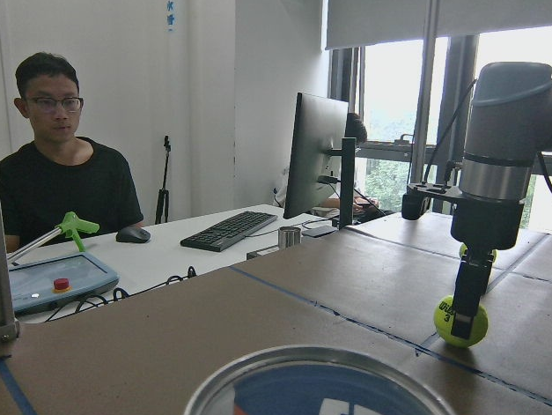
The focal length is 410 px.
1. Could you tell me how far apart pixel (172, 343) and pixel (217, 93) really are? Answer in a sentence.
My estimate is 2.12 m.
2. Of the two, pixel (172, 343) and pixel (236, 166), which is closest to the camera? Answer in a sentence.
Pretty sure it's pixel (172, 343).
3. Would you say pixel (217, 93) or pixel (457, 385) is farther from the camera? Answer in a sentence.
It would be pixel (217, 93).
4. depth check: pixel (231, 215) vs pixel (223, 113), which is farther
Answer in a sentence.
I'd go with pixel (223, 113).
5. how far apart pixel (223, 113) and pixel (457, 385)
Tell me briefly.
~2.20 m
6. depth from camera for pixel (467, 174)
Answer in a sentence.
It's roughly 0.45 m from the lens.
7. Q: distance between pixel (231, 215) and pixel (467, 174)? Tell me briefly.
Roughly 1.24 m in a straight line.
